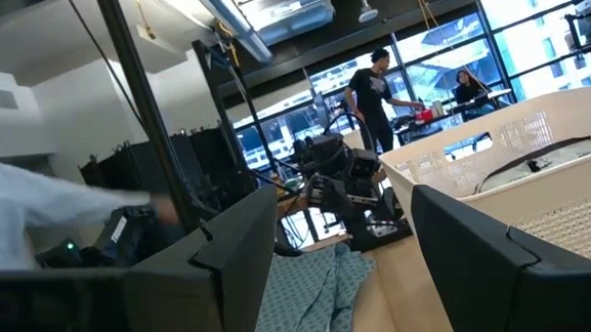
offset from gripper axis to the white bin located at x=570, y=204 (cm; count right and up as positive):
[13.9, -4.6]
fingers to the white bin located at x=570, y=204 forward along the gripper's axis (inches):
3.1
